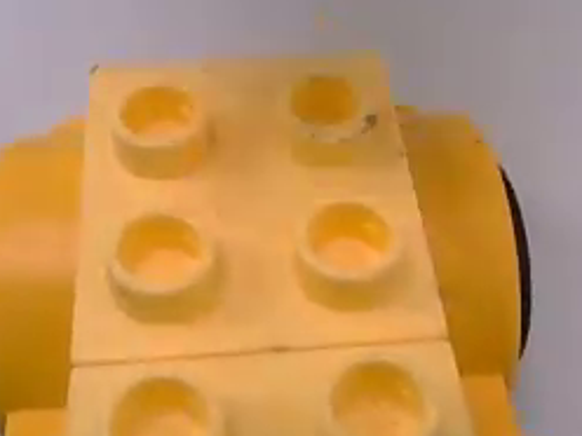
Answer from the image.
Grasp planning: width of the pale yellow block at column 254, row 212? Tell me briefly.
The pale yellow block at column 254, row 212: about 3.1 cm.
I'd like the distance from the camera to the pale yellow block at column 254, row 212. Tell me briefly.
Looks like 8.6 cm.
